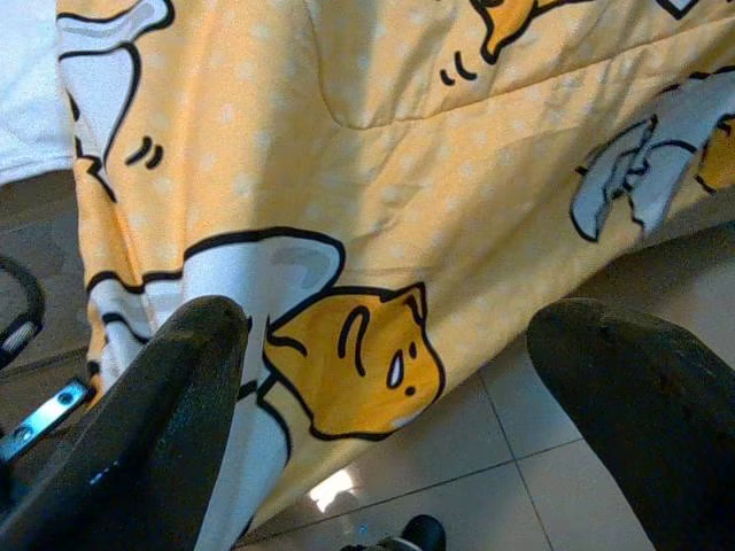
Can you tell if the draped blanket at column 379, row 173 is more than 20 centimeters away from the camera?
Yes
I need to know: is the spot at pixel column 383, row 308 nearer the camera than the spot at pixel column 501, row 470 is?
Yes
I'm trying to tell which is farther from the camera, the spot at pixel column 415, row 357 or the spot at pixel column 675, row 339. Reply in plain English.
Comparing the spot at pixel column 415, row 357 with the spot at pixel column 675, row 339, the object at greater depth is the spot at pixel column 415, row 357.
I need to know which is nearer the camera, the spot at pixel column 47, row 163 or the spot at pixel column 658, row 382. Reply in plain English.
Of the spot at pixel column 658, row 382 and the spot at pixel column 47, row 163, the one nearer the lens is the spot at pixel column 658, row 382.
Next, the distance between the draped blanket at column 379, row 173 and the spot at pixel column 501, row 470. Round it. Reply in plain English.
Taking depth into account, the draped blanket at column 379, row 173 and the spot at pixel column 501, row 470 are 60 centimeters apart.
I want to know how far the spot at pixel column 384, row 234 is from the camera. Round it. Reply in plain English.
The spot at pixel column 384, row 234 appears at a camera distance of 31 centimeters.
